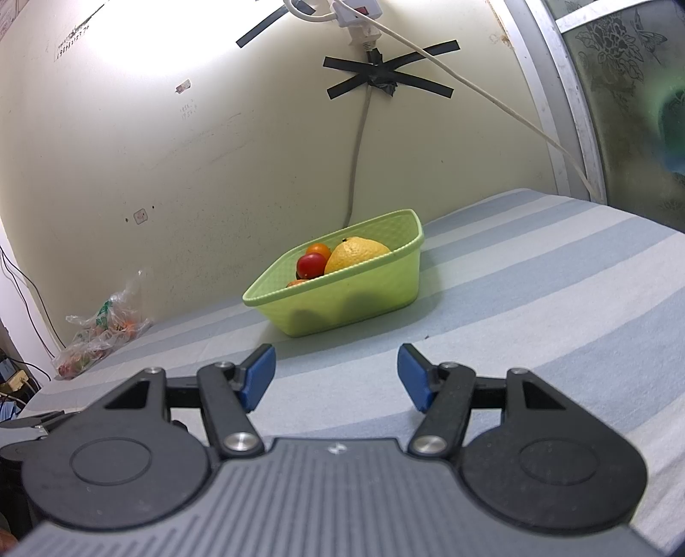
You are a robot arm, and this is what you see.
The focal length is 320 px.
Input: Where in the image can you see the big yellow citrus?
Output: <357, 253>
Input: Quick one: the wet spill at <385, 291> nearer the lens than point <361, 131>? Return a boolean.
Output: The camera can't see the wet spill from here.
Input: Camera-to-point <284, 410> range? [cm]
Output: 20.1 cm
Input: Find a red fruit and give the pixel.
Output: <311, 264>
